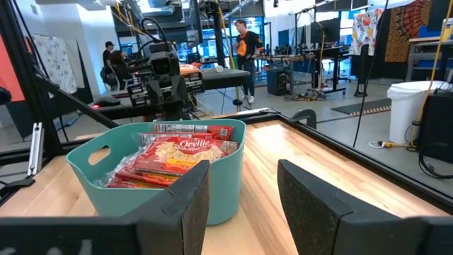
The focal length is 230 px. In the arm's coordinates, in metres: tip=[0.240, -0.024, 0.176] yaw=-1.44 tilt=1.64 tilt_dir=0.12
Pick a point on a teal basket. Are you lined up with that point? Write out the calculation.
Teal basket: at (115, 201)
Where the gripper would land if lowered vertically: below the image
Gap right in the image ~ -0.185 m
Gap up in the image ~ 0.195 m
Image right, in the arm's axes = (cos(yaw), sin(yaw)) = (cos(-1.44), sin(-1.44)) = (0.130, -0.991)
Image up, in the arm's axes = (-sin(yaw), cos(yaw)) = (0.991, 0.130)
Move = gap right * image right + gap up * image up = -0.185 * (0.130, -0.991) + 0.195 * (0.991, 0.130) = (0.169, 0.209) m
Target = tip + move = (0.240, -0.024) + (0.169, 0.209) = (0.409, 0.185) m
Distance to move = sqrt(0.169**2 + 0.209**2) = 0.269 m
Lined up (within 0.02 m)? 0.269 >= 0.02, so no
